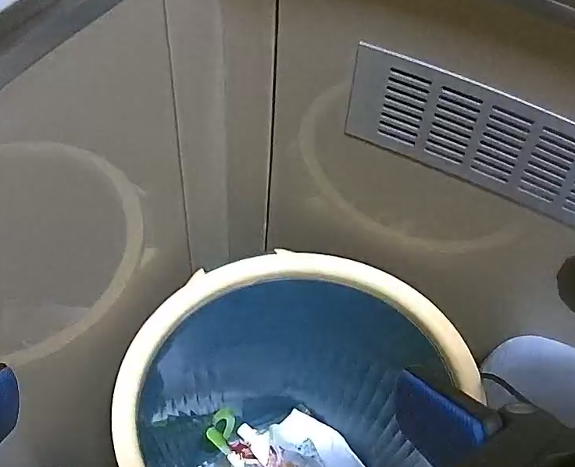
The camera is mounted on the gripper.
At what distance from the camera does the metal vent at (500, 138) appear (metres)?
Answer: 0.381 meters
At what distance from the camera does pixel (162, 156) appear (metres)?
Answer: 0.415 meters
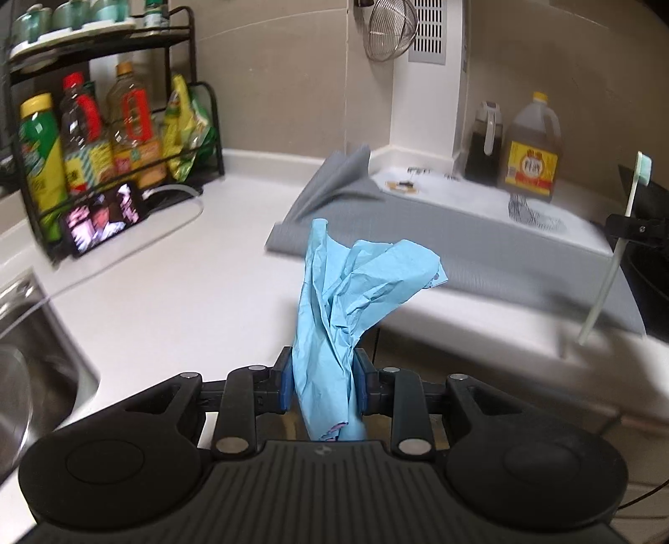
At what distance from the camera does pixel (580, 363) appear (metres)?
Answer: 0.223 meters
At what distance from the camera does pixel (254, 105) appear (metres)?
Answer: 0.526 meters
